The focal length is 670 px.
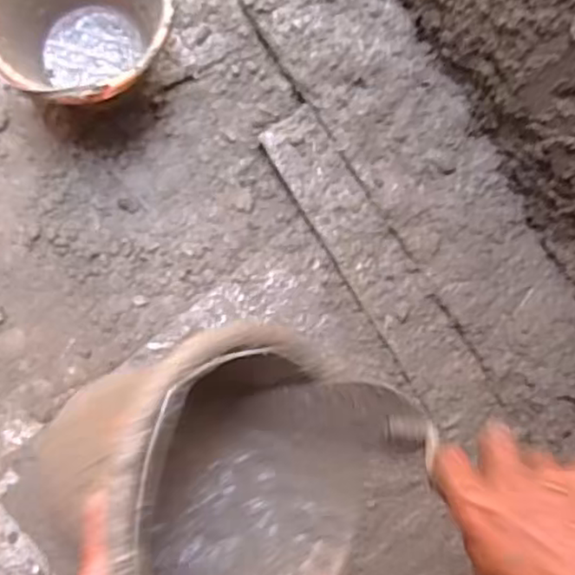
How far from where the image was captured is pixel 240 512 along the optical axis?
1.844 ft

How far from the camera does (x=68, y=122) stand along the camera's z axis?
3.377 ft

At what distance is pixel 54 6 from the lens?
962mm

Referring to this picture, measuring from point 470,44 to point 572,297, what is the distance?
1.293 feet

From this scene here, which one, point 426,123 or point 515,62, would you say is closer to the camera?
point 515,62

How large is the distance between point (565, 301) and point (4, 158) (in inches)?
33.94

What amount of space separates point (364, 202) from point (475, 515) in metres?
0.702

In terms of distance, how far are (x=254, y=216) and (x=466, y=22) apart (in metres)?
0.382

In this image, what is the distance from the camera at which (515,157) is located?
97.3 centimetres

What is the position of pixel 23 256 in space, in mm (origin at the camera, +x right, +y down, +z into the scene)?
(-396, -42, 990)

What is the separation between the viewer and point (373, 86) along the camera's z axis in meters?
0.998

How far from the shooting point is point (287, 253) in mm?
1026

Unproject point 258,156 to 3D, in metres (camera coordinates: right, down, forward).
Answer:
(-0.047, -0.193, 1.040)

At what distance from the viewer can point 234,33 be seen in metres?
1.045

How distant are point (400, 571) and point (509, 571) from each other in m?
0.732

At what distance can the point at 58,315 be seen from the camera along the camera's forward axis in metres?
0.988

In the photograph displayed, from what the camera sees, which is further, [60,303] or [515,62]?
[60,303]

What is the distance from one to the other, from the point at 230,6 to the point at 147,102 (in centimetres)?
18.6

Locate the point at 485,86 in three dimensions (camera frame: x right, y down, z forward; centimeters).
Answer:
(25.8, -25.9, 92.6)

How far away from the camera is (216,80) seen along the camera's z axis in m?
1.047
